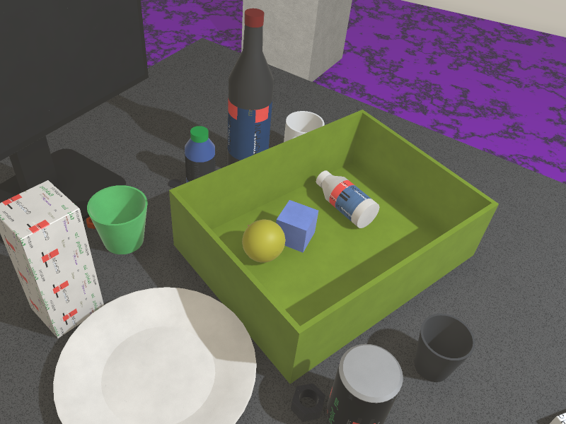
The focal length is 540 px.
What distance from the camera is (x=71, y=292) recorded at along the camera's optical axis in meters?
0.707

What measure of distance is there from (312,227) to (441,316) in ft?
0.832

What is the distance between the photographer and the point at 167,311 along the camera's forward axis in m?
0.769

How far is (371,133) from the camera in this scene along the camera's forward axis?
983mm

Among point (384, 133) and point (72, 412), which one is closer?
point (72, 412)

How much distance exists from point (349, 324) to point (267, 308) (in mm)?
121

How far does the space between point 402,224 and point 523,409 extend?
0.351 metres

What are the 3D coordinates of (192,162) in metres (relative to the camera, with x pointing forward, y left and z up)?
(0.926, 0.155, 0.084)

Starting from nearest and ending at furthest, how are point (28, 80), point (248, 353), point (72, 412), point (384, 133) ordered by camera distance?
point (72, 412), point (248, 353), point (28, 80), point (384, 133)

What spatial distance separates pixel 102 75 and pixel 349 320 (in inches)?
22.32

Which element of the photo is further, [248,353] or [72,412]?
[248,353]

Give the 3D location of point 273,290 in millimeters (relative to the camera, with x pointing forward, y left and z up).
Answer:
(822, 15, -119)

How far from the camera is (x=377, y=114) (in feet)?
3.927

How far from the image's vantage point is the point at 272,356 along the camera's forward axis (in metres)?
0.727

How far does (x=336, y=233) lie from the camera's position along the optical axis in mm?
919

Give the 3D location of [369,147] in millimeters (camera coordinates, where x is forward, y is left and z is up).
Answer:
(1001, -161, 120)

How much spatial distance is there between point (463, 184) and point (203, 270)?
43.0cm

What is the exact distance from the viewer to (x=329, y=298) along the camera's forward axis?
819 mm

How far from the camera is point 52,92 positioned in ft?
2.710

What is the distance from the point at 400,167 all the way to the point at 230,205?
30.9 centimetres

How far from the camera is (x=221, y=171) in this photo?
0.830 metres

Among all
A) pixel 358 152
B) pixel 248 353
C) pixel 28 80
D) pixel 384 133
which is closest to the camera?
pixel 248 353
